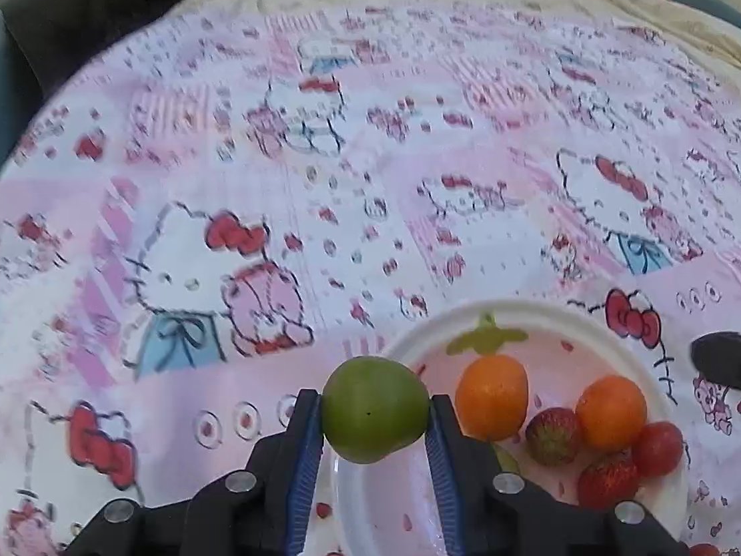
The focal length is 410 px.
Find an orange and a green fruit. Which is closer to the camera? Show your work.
Orange: at (611, 407), depth ≈ 18.1 cm
Green fruit: at (375, 404), depth ≈ 10.4 cm
Compare the depths: 10.4 < 18.1
Closer: green fruit
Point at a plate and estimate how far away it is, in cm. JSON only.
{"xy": [386, 503], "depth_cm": 17.9}
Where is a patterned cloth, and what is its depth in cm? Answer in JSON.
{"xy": [286, 187], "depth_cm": 28.4}
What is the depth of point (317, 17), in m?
0.556
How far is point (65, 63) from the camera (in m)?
0.400
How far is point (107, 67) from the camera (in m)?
0.291
